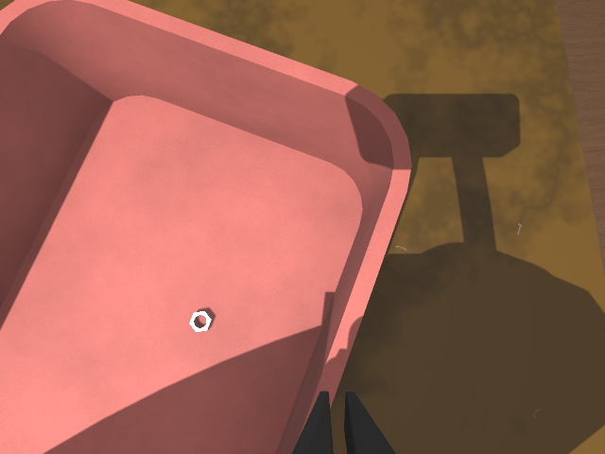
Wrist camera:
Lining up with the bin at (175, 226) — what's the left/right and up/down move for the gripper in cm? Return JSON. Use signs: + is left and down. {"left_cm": 7.8, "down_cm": -1.9}
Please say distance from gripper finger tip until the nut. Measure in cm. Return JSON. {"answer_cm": 11.6}
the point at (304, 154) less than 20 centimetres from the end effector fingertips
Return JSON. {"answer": true}
